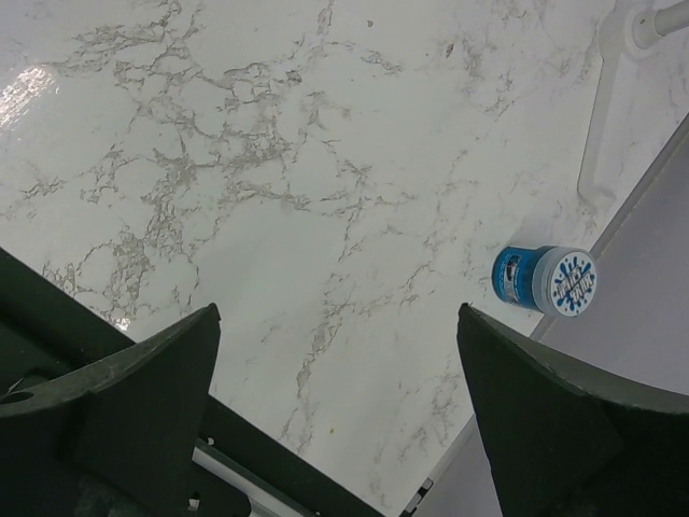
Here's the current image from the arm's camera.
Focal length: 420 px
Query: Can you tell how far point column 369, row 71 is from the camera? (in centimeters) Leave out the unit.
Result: 35.2
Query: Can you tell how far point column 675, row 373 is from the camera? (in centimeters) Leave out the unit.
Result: 38.6
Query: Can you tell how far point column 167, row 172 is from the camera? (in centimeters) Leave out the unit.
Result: 30.2
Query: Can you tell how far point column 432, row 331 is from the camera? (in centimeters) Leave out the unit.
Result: 40.6
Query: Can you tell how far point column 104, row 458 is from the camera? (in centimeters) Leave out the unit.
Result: 7.8
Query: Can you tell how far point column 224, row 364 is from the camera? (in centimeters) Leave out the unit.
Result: 33.3
